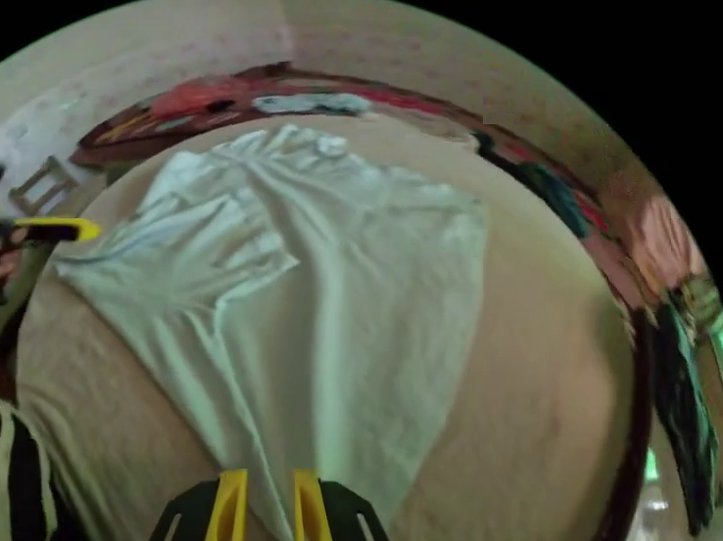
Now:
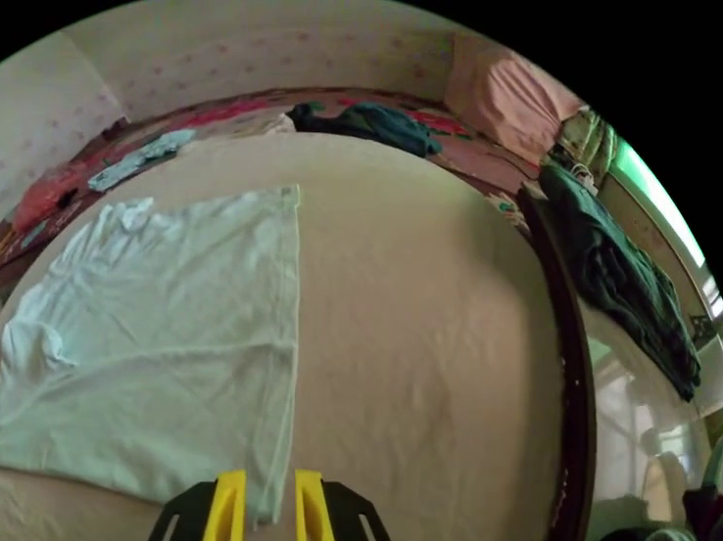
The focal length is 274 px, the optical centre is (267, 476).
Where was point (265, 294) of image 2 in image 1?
[457, 270]
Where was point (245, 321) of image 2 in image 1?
[438, 279]
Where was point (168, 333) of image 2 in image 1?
[362, 249]
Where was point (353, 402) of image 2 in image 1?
[505, 385]
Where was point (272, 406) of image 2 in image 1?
[449, 354]
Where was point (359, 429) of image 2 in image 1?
[504, 407]
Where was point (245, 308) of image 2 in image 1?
[439, 269]
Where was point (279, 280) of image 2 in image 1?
[468, 266]
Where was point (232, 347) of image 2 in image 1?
[424, 292]
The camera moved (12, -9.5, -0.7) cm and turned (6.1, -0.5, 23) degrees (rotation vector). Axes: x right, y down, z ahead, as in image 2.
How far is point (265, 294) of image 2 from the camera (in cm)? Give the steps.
In image 1: (457, 270)
Lens distortion: too large to triangulate
Depth ≈ 25.5 cm
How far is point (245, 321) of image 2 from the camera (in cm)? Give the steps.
In image 1: (438, 279)
Lens distortion: too large to triangulate
Depth ≈ 25.6 cm
